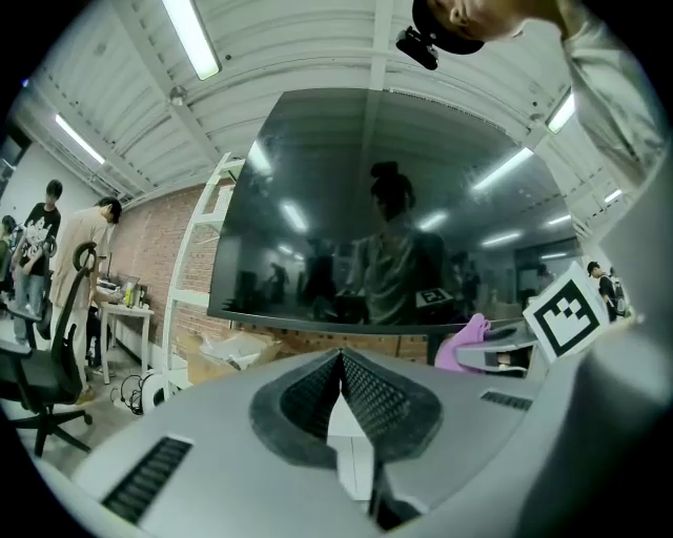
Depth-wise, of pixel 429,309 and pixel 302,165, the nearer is pixel 429,309.
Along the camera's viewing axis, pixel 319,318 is 0.23 m out.
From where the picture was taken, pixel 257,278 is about 0.24 m away.
